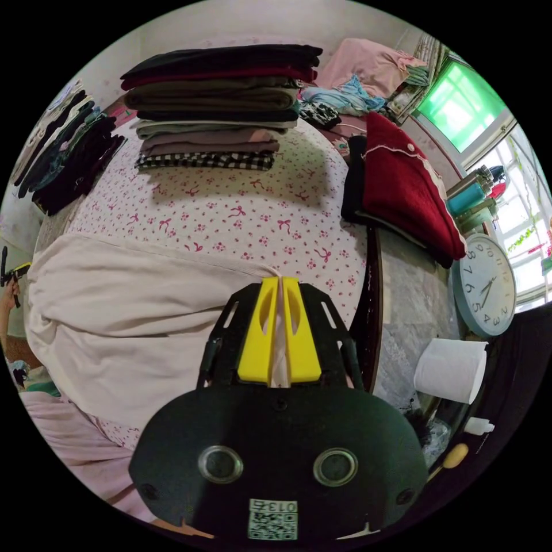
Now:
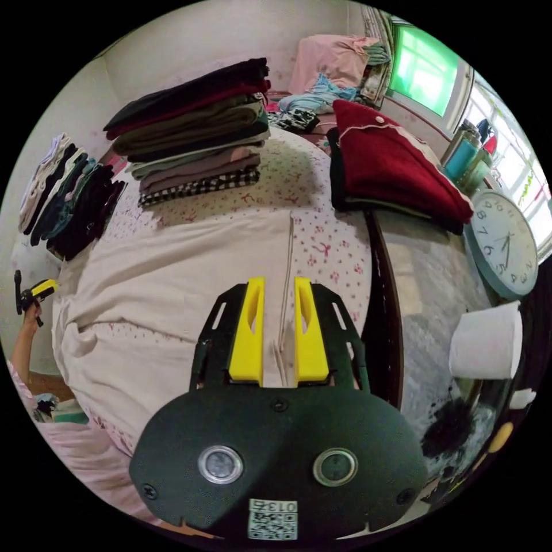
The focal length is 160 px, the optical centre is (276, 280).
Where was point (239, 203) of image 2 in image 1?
[247, 187]
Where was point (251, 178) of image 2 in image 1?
[265, 164]
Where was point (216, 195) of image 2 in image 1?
[223, 173]
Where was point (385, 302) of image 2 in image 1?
[369, 314]
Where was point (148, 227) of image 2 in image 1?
[141, 193]
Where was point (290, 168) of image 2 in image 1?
[305, 163]
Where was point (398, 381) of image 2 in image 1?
[369, 386]
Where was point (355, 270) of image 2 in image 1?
[348, 281]
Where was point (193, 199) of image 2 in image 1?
[197, 171]
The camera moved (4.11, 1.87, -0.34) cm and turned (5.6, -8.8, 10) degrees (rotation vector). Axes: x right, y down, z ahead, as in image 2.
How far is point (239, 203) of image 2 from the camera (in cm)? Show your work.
Same point in image 1: (247, 187)
Lens distortion: too large to triangulate
Depth by eye: about 33.5 cm
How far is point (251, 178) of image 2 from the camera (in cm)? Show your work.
Same point in image 1: (265, 164)
Lens distortion: too large to triangulate
Depth by eye: about 34.1 cm
